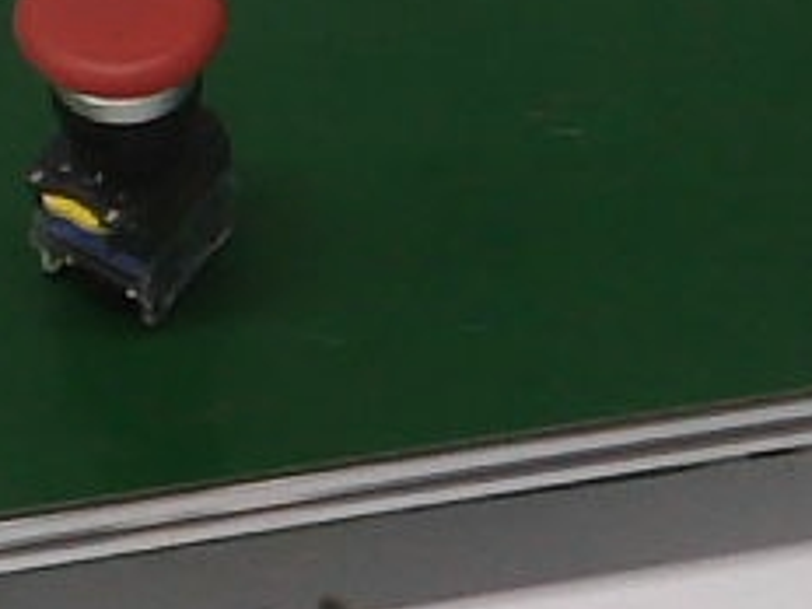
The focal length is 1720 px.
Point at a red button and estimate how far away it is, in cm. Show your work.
Location: (124, 19)
Opposite edges: (15, 19), (225, 19)
Span in pixels = 225 − 15 = 210 px
Physical span ≈ 3.9 cm
Distance = focal length × physical span ÷ span in pixels = 1720 × 3.9 ÷ 210 = 31.9 cm
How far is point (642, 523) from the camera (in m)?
0.427
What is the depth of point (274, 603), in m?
0.412
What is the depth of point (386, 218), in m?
0.387
